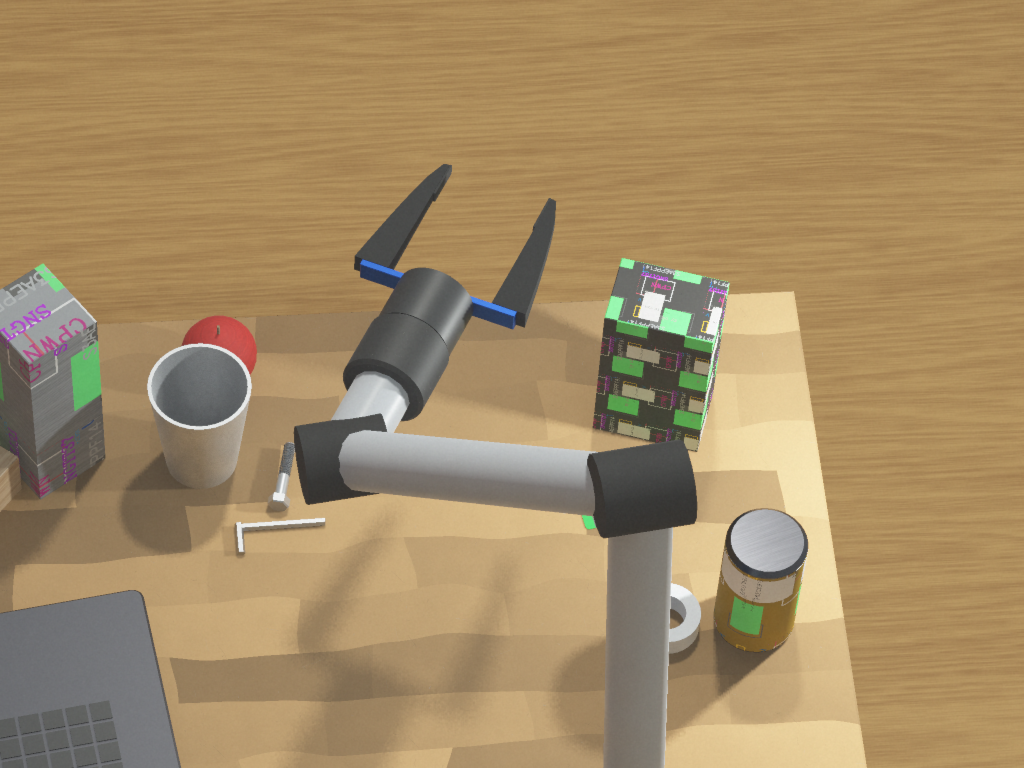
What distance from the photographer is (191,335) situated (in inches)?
141.03

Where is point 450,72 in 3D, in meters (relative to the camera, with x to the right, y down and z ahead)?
(-0.071, -0.361, 5.003)

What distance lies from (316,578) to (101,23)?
5.395 feet

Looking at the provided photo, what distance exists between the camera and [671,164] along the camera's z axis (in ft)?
16.213

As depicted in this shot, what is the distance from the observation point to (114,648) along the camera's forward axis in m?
3.456

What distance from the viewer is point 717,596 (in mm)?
3475

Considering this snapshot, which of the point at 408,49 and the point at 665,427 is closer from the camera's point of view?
the point at 665,427

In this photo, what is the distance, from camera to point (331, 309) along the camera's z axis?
4807 mm

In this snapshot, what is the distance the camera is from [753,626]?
11.338 feet

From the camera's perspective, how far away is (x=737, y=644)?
11.434ft

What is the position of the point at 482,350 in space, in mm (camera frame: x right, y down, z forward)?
(-25, -28, 3648)

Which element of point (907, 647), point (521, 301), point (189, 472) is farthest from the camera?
point (907, 647)

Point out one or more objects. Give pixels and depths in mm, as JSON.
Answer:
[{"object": "box", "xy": [659, 353], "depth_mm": 3497}, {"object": "can", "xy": [760, 579], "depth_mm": 3397}]

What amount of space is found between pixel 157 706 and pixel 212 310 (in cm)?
141.4

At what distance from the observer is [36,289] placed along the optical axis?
11.224 feet

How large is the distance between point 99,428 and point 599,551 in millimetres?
422

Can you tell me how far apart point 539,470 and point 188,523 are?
596 mm

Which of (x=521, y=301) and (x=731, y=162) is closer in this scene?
(x=521, y=301)
